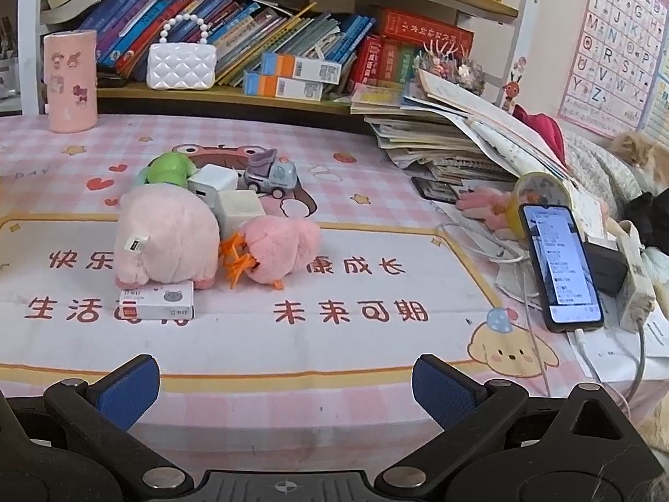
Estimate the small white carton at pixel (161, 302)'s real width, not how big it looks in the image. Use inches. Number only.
1.0
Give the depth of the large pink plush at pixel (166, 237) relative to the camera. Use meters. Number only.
0.265
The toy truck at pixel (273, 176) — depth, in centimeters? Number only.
45.7
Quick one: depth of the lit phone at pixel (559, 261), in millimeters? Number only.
371
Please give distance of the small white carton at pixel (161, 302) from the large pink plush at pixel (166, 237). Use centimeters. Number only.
5.0
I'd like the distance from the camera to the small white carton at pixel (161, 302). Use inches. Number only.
11.2
